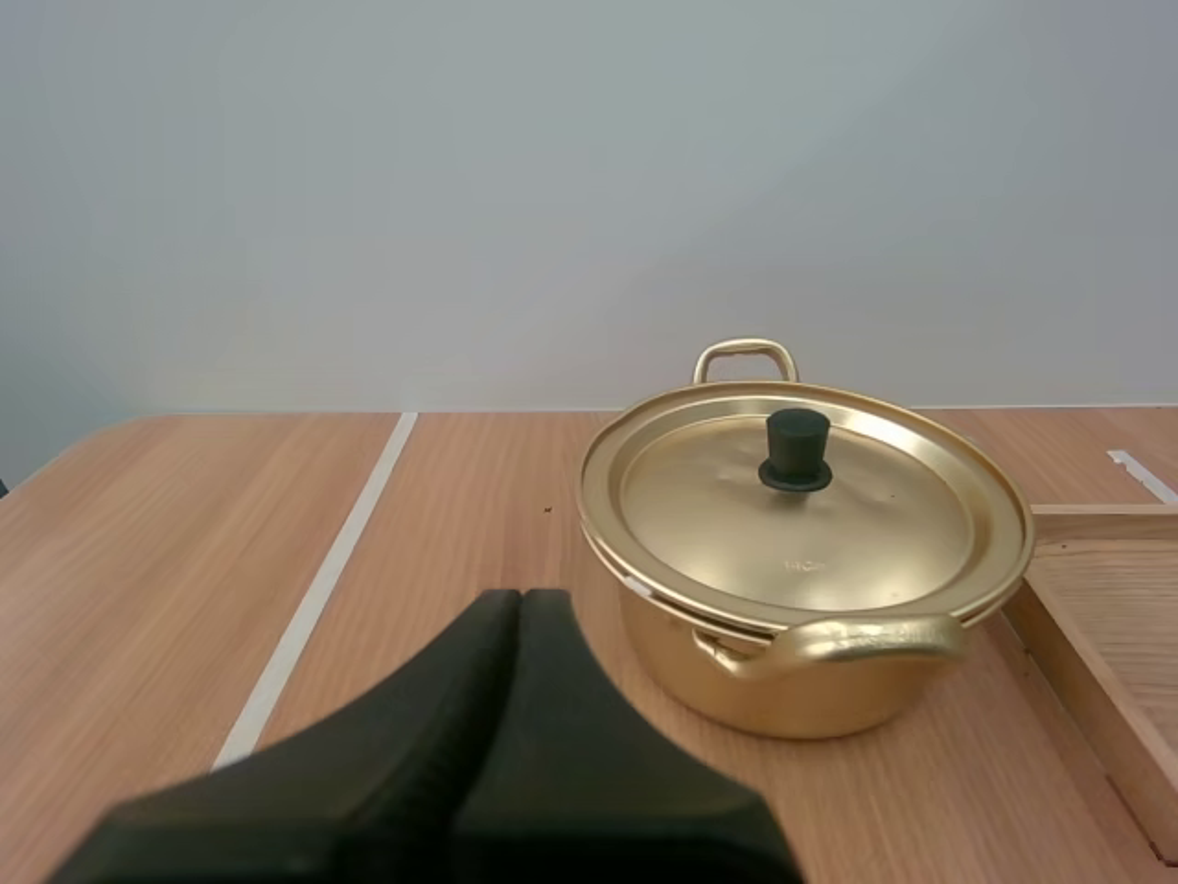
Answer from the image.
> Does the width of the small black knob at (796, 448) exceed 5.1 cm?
Nope.
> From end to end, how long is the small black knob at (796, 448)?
3.3 cm.
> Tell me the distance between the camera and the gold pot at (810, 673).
22.4 cm.
